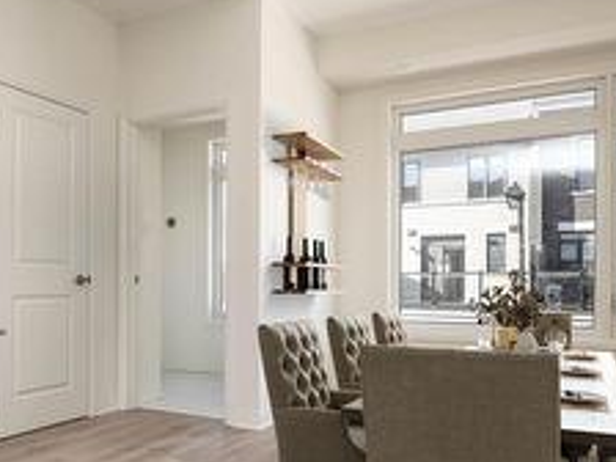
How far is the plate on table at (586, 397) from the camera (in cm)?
207.6
